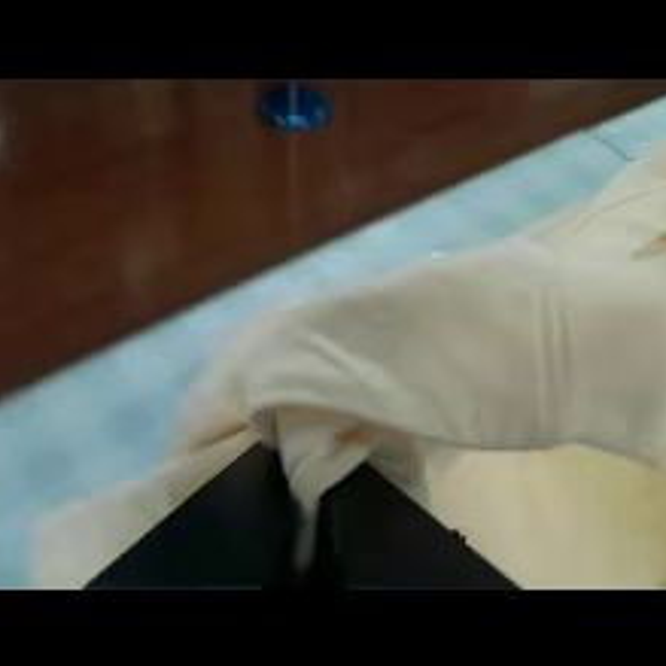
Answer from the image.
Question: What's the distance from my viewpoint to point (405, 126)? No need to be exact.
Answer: 36 in

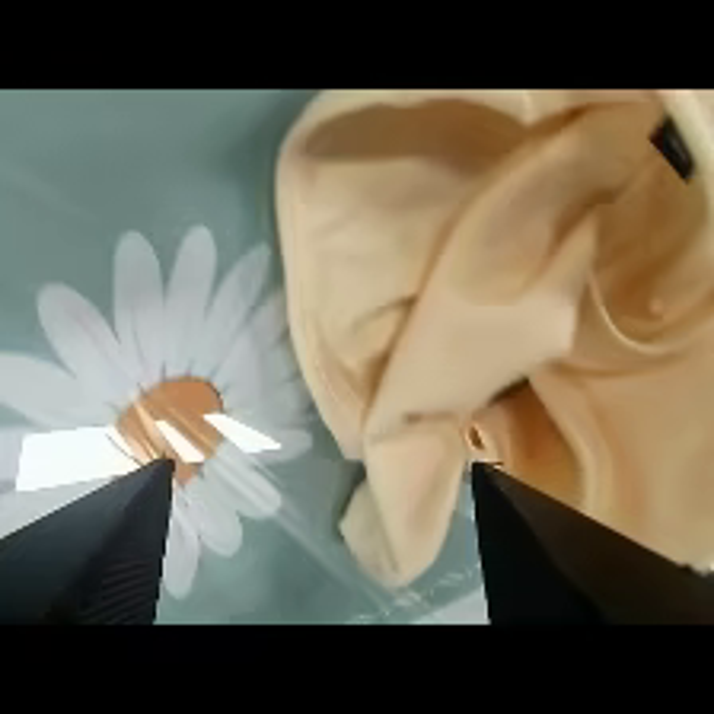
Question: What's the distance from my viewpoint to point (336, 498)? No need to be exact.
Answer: 12 in

